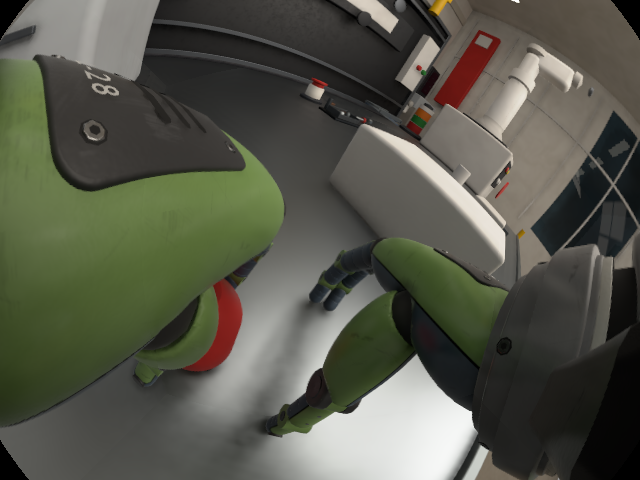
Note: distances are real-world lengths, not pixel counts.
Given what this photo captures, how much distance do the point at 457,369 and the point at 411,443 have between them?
7.85 inches

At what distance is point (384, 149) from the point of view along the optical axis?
12.39 inches

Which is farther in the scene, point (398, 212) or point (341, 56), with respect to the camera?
point (341, 56)

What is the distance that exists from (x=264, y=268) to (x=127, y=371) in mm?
161

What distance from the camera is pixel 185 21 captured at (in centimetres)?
77.0

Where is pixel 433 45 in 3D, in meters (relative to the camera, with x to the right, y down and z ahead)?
(1.246, -2.135, 1.622)

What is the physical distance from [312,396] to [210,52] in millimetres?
1825

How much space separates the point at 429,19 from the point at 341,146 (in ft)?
7.753

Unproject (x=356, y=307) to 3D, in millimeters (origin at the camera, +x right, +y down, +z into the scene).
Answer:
(40, 75, 241)

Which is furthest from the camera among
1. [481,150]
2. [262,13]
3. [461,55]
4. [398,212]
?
[461,55]

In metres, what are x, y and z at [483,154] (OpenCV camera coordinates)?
(1.405, -0.735, 1.505)

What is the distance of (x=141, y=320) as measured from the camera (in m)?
0.018

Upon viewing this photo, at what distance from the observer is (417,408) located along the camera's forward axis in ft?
0.580

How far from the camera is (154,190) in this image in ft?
0.063

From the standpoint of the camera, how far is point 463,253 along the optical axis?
25.7cm

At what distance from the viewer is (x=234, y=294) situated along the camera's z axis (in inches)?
5.05

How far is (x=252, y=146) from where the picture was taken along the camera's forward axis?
1.280ft

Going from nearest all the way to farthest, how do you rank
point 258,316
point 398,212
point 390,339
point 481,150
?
point 390,339, point 258,316, point 398,212, point 481,150

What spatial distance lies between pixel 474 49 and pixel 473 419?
521.1cm

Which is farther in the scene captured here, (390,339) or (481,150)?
(481,150)

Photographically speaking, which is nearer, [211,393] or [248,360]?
[211,393]

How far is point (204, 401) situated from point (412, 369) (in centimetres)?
20.9

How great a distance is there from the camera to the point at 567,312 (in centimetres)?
2.1
